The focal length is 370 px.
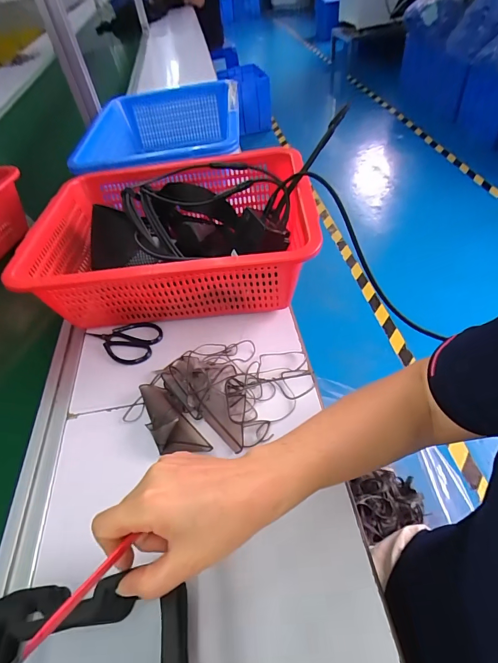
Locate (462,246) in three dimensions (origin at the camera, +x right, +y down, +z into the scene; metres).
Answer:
(0.995, -0.391, 1.778)

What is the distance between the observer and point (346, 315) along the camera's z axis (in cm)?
150.2

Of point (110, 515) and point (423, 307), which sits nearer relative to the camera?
point (110, 515)

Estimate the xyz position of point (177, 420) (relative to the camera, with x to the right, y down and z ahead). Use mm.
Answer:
(-79, 99, 403)

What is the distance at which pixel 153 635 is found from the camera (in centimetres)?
28.3

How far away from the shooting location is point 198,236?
0.55 meters

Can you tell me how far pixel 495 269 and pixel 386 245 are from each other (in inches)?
18.59

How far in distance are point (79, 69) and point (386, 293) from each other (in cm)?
128.9

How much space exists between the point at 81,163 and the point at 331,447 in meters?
0.63

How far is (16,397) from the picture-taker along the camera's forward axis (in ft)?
2.45

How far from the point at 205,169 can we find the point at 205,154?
0.05 meters

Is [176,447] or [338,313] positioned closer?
[176,447]

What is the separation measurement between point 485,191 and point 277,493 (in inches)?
88.73

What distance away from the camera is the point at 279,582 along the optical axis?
0.31 meters

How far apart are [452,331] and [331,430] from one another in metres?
1.51

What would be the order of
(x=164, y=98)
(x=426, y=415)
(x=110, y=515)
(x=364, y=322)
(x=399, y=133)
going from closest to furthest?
(x=110, y=515)
(x=426, y=415)
(x=164, y=98)
(x=364, y=322)
(x=399, y=133)

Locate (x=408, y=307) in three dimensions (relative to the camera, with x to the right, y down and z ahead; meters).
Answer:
(0.689, -0.098, 1.623)

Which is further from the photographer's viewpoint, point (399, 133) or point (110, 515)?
point (399, 133)

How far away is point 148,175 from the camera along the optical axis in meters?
0.62

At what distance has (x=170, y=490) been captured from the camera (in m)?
0.23

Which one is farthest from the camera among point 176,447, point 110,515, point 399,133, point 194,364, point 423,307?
point 399,133

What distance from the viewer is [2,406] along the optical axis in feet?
2.39

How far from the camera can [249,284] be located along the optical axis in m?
0.47
